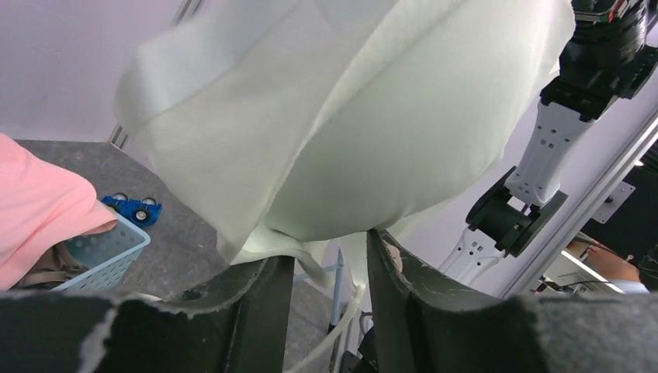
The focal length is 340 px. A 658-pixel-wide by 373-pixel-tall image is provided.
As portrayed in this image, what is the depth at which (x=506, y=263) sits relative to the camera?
773 millimetres

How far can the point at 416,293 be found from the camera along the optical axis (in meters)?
0.072

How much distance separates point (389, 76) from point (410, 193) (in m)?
0.041

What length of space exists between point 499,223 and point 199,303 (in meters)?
0.504

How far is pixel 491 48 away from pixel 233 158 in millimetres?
83

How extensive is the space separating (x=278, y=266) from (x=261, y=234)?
0.046 ft

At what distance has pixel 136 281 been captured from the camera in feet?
1.594

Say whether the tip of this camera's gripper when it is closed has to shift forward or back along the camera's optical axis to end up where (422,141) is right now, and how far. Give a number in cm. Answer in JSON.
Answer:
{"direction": "back", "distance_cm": 4.4}

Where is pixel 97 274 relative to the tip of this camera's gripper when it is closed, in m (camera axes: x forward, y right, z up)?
(0.217, -0.260, -0.077)

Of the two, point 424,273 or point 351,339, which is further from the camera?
point 351,339

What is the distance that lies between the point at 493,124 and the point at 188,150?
97mm

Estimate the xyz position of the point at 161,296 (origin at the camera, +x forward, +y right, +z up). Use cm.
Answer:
(48.8, -25.4, -15.9)

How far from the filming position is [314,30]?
93mm

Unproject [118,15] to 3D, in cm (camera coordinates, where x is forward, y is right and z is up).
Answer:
(68.0, -44.2, 35.1)

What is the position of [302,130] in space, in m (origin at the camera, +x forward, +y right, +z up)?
(0.092, -0.009, 0.016)

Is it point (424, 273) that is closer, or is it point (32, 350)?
point (32, 350)

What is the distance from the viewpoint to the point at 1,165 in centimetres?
38.4

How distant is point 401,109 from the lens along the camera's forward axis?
9.9cm

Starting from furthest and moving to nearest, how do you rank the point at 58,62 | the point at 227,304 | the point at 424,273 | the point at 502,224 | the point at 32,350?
the point at 58,62
the point at 502,224
the point at 424,273
the point at 227,304
the point at 32,350

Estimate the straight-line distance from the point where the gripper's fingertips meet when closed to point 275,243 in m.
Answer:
0.042

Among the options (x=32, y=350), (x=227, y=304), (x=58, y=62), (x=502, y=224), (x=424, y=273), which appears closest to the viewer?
(x=32, y=350)

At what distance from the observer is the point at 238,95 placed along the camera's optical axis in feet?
0.322

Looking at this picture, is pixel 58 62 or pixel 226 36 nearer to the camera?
pixel 226 36

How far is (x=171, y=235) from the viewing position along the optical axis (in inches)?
25.21

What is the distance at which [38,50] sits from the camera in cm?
58.4

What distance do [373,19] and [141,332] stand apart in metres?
0.084

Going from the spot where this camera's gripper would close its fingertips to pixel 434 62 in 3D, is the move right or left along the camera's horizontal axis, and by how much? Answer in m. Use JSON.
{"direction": "right", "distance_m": 0.031}
